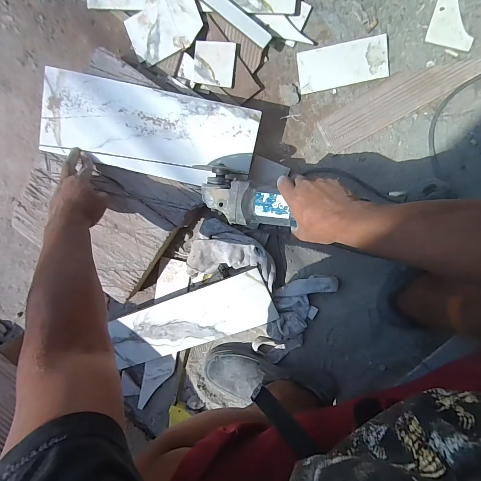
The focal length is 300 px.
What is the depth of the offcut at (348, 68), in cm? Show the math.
Edge pixels: (297, 73), (388, 53)
True span ≈ 17.6 cm
Span in the image = √((388 − 297)² + (73 − 53)²) = 93 px
Depth = focal length × true span / span in the image = 300 × 17.6 / 93 = 56.8 cm
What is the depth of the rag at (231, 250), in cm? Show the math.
Edge pixels: (187, 255), (276, 272)
True span ≈ 18.3 cm
Span in the image = √((276 − 187)² + (272 − 255)²) = 91 px
Depth = focal length × true span / span in the image = 300 × 18.3 / 91 = 60.3 cm
